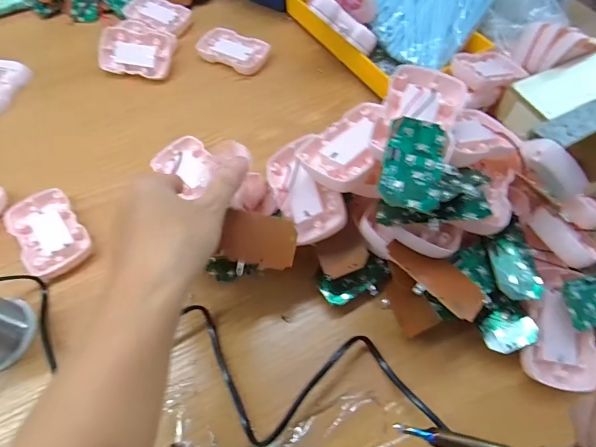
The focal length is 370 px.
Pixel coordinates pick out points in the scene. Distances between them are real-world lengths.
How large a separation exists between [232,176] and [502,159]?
0.702 feet

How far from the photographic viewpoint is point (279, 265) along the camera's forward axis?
0.925ft

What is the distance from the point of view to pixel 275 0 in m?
0.533

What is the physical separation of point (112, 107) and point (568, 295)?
0.498 m

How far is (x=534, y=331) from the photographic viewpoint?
0.282 meters

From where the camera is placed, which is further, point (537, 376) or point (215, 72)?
point (215, 72)

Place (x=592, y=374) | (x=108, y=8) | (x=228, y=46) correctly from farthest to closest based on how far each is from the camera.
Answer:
(x=108, y=8) → (x=228, y=46) → (x=592, y=374)

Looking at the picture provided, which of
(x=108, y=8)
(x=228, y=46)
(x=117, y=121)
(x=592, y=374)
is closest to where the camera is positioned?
(x=592, y=374)

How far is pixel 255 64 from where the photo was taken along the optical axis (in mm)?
479

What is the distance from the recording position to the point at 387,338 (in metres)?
0.315

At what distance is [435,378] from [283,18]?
1.637 ft

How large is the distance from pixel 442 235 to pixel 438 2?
314mm

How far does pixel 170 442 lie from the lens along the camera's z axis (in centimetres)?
27.4

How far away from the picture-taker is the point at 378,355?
0.996 feet

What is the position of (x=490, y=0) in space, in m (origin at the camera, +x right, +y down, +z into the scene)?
(0.234, -0.270, 0.455)

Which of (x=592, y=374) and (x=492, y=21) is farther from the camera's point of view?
(x=492, y=21)

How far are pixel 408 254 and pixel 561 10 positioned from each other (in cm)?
42.3

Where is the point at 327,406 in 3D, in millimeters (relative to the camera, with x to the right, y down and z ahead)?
(23, 141, 289)

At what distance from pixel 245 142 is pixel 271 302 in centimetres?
18.4

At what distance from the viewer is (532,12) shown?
18.37 inches

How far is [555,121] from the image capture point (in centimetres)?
36.1

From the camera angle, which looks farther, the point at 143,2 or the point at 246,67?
the point at 143,2

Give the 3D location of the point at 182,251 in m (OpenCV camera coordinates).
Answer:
(-0.062, 0.015, 0.201)
